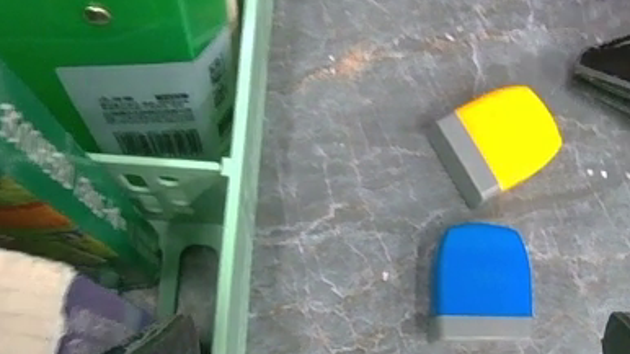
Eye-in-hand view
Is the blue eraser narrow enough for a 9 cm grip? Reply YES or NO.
YES
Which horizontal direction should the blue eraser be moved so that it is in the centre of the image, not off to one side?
left
